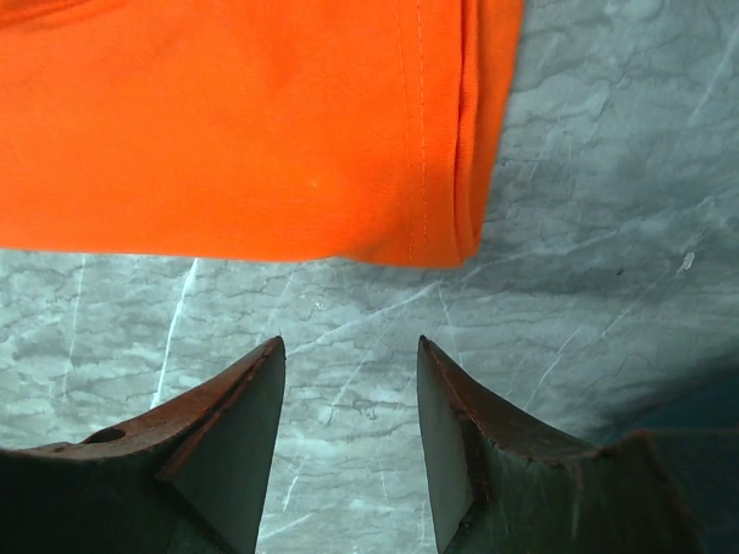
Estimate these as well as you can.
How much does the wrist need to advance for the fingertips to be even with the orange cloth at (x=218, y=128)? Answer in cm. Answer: about 5.1 cm
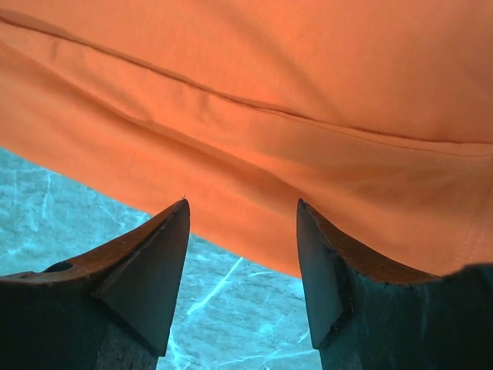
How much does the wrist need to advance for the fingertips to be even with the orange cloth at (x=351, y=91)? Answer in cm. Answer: about 6.1 cm
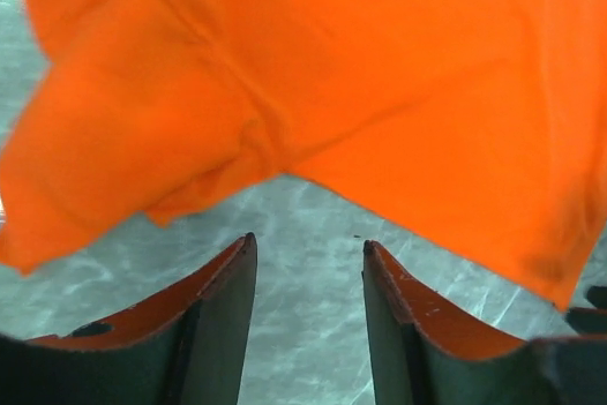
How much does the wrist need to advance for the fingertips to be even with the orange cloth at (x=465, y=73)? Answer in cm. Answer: about 20.9 cm
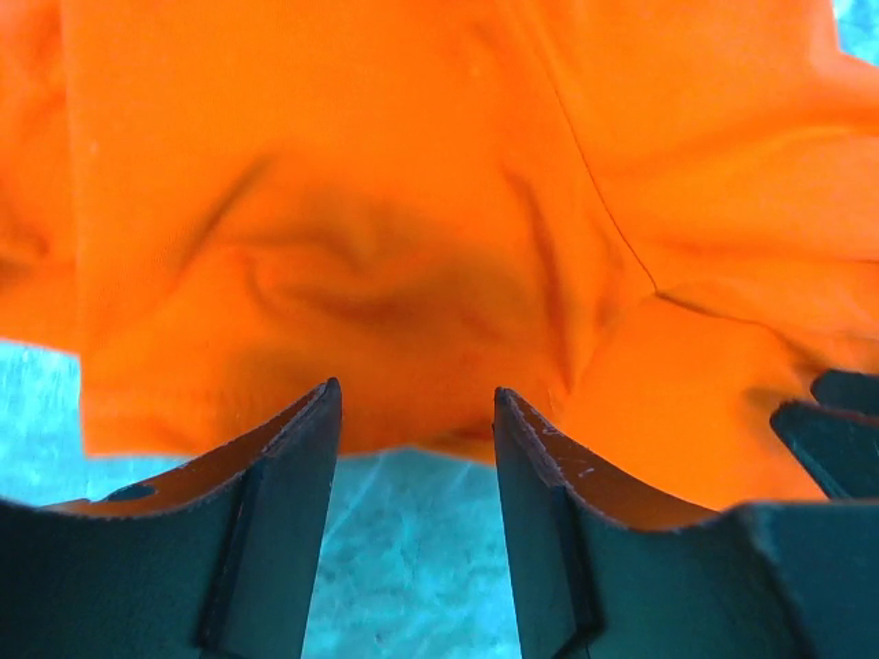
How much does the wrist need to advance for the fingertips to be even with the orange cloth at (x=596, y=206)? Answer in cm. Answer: about 5.6 cm
